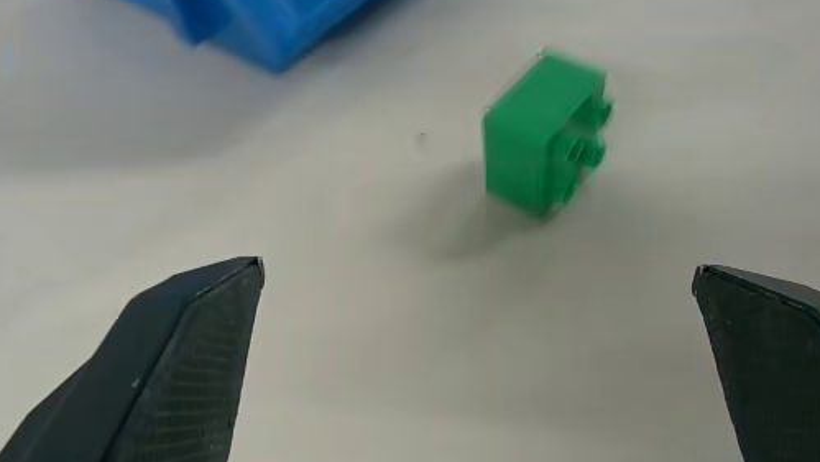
Q: Tell me how wide the green block located at <541, 129> is. [cm] Just the number.
A: 3.5
Q: So how far away from us is the green block located at <541, 129> in this picture? [cm] Just the number.
A: 16.8
